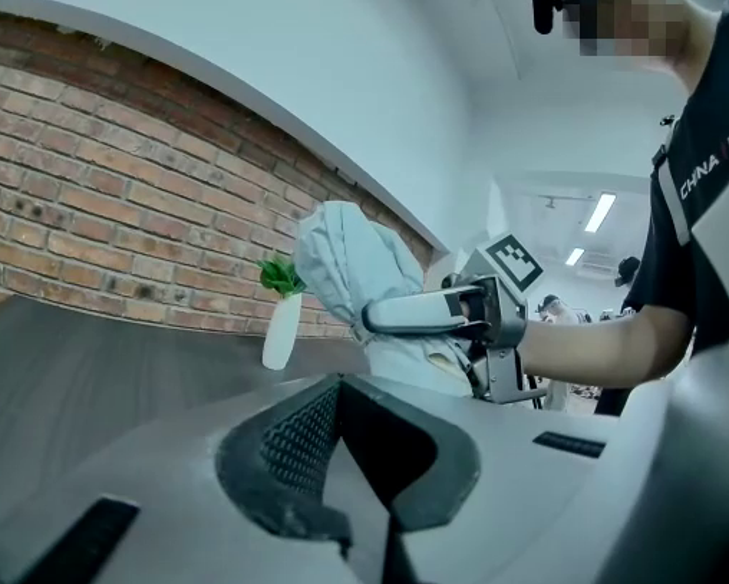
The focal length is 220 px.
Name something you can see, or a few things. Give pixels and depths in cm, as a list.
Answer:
- umbrella (352, 276): 17.6 cm

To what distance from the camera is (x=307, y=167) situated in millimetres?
694

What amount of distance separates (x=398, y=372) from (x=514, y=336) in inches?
4.01

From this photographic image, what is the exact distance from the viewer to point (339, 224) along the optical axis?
0.179 metres

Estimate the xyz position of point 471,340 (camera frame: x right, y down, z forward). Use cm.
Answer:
(10.1, 4.7, 19.7)

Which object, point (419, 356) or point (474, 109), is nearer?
point (419, 356)

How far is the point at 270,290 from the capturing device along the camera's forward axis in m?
0.705

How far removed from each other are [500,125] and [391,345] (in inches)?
87.08

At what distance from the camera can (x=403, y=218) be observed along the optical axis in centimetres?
111.0

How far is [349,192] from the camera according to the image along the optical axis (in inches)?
34.36

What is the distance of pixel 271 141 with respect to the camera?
1.867 ft

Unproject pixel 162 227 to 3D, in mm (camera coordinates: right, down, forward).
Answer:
(-524, -161, 413)

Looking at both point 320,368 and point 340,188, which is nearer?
point 320,368

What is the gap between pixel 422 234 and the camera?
130.0 cm

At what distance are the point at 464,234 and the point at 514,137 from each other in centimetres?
97.8

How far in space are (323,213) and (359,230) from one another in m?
0.035

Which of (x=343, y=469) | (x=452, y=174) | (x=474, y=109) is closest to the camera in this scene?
(x=343, y=469)

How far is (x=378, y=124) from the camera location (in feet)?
2.376
